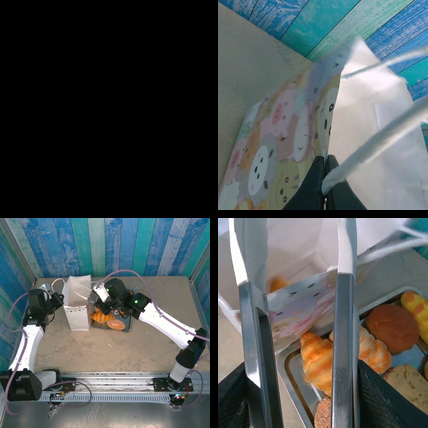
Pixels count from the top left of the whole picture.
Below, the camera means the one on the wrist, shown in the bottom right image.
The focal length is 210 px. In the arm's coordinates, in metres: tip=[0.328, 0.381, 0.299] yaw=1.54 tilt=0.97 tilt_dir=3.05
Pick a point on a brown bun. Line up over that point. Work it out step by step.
Brown bun: pixel (392, 326)
Where the gripper would land: (290, 397)
Gap right in the image ≈ 0.181 m
Gap up in the image ≈ 0.114 m
Image right, in the arm's axes = (cos(yaw), sin(yaw)) = (cos(1.54), sin(1.54)) = (0.031, 1.000)
Image up, in the arm's axes = (-sin(yaw), cos(yaw)) = (-1.000, 0.031)
Move = gap right × image right + gap up × image up = 0.181 × (0.031, 1.000) + 0.114 × (-1.000, 0.031) = (-0.108, 0.185) m
New position = tip + move = (0.328, 0.381) + (-0.108, 0.185) = (0.220, 0.566) m
Length of the move = √((-0.108)² + 0.185²) = 0.214 m
Lined up to begin with (within 0.02 m)? 0.214 ≥ 0.02, so no
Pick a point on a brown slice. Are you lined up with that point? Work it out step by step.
Brown slice: pixel (416, 391)
Where the gripper would land: (290, 397)
Gap right in the image ≈ 0.211 m
Gap up in the image ≈ 0.007 m
Image right, in the arm's axes = (cos(yaw), sin(yaw)) = (cos(1.54), sin(1.54)) = (0.031, 1.000)
Image up, in the arm's axes = (-sin(yaw), cos(yaw)) = (-1.000, 0.031)
Move = gap right × image right + gap up × image up = 0.211 × (0.031, 1.000) + 0.007 × (-1.000, 0.031) = (0.000, 0.211) m
New position = tip + move = (0.328, 0.381) + (0.000, 0.211) = (0.328, 0.592) m
Length of the move = √(0.000² + 0.211²) = 0.211 m
Lined up (within 0.02 m)? 0.211 ≥ 0.02, so no
